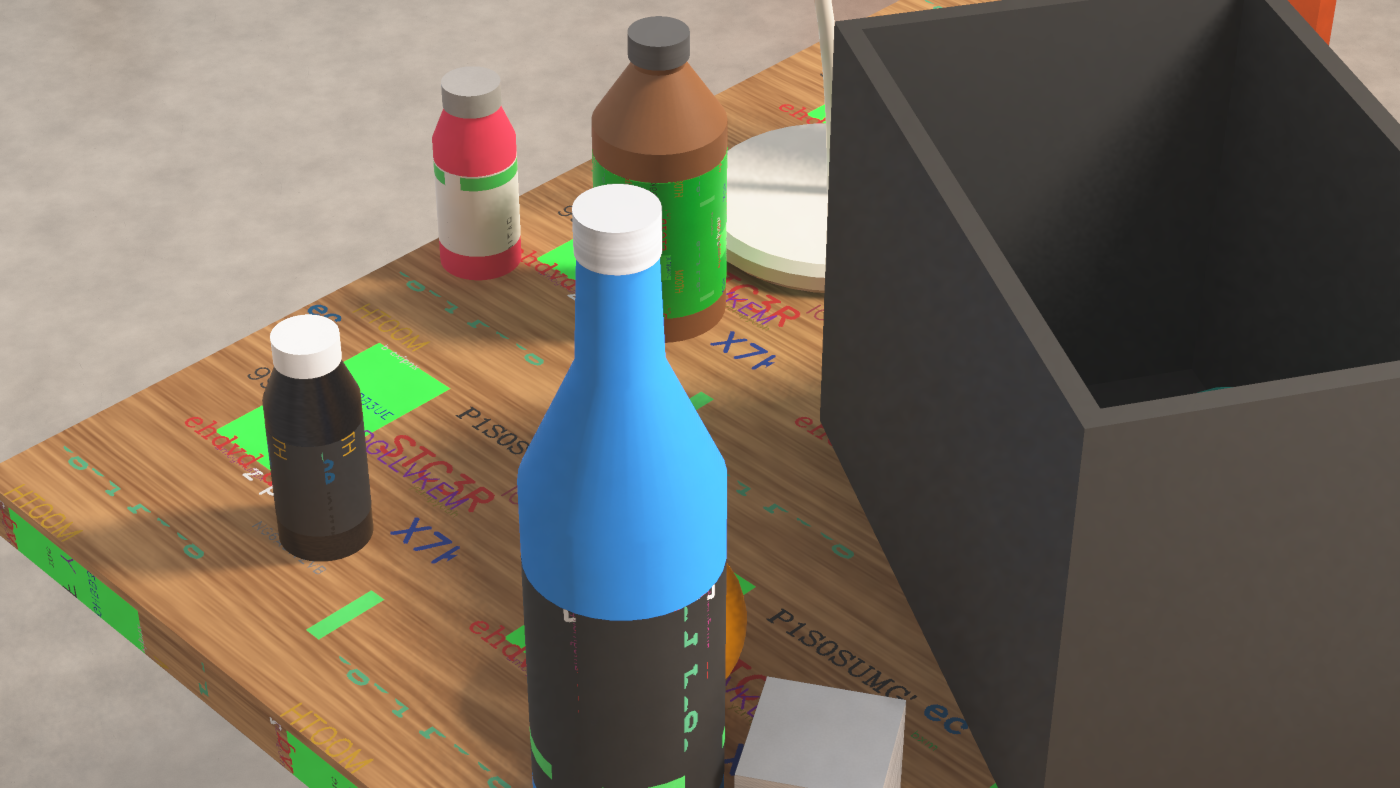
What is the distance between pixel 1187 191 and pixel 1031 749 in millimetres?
332

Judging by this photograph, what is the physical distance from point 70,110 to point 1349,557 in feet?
7.27

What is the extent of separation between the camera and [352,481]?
1.18m

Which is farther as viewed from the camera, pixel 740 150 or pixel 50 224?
pixel 50 224

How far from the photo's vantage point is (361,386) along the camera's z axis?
130.3cm

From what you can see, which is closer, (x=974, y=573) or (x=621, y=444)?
(x=621, y=444)

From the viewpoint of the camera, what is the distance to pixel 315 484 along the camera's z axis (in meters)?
1.17

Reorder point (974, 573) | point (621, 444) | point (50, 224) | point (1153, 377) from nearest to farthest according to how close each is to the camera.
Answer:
point (621, 444), point (974, 573), point (1153, 377), point (50, 224)

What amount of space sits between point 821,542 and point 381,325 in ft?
0.91

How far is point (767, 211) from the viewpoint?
139.7cm

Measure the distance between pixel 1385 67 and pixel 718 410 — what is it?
1.96m

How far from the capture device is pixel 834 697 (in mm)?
1045

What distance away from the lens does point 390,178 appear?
9.330ft

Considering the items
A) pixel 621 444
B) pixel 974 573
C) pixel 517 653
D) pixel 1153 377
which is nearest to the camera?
pixel 621 444

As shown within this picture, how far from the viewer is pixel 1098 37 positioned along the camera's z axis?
1.18 meters

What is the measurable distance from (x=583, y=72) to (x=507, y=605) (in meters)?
1.91

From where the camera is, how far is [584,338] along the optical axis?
90.1cm

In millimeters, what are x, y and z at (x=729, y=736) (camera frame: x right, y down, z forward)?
(12, 144, 1107)

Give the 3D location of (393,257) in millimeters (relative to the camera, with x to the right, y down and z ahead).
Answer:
(-317, -141, 2722)

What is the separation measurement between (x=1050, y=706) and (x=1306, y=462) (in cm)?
13.6

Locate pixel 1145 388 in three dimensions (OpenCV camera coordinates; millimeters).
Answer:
(220, -3, 1298)

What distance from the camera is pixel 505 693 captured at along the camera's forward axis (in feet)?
3.70
